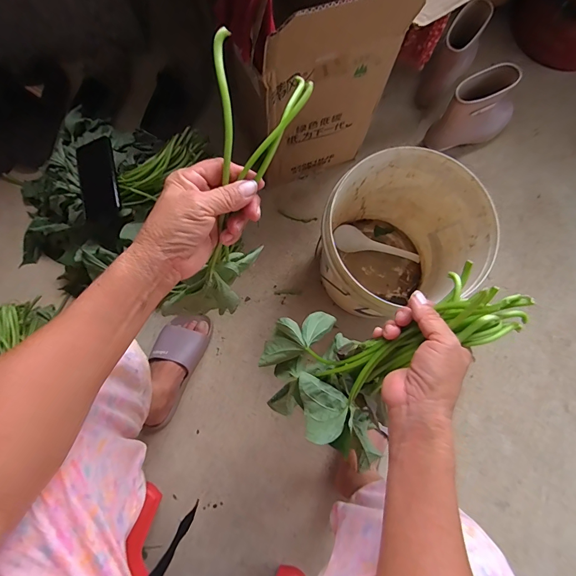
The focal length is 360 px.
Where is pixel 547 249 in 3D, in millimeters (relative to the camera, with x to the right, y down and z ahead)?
(583, -86, 807)

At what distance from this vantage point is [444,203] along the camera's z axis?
0.64m

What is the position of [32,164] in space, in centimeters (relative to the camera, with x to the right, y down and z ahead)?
(-57.1, -27.6, 80.5)

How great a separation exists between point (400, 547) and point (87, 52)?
1.08 m

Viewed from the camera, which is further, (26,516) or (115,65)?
(115,65)

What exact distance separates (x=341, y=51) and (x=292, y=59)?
7.9cm

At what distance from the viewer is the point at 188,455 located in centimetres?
70.7

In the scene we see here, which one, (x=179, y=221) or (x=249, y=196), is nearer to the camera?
(x=179, y=221)

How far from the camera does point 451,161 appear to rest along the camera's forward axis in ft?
1.85

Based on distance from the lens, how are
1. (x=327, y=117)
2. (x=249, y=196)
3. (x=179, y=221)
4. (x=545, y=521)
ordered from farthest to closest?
1. (x=545, y=521)
2. (x=327, y=117)
3. (x=249, y=196)
4. (x=179, y=221)

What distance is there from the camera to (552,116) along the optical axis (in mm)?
862

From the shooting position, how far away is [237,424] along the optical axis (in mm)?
728

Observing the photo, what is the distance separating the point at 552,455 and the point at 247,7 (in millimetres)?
934

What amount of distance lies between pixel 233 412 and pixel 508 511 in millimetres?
573

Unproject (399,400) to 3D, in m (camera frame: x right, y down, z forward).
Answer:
(0.091, 0.092, 0.296)

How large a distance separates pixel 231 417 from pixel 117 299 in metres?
0.52

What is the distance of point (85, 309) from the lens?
0.884 ft

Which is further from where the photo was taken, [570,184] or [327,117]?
[570,184]

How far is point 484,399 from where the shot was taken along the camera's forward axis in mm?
749

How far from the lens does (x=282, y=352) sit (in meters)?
0.46

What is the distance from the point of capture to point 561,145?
2.820ft

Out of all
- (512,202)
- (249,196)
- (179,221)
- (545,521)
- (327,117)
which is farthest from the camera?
(512,202)

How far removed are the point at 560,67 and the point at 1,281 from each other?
1.36 m
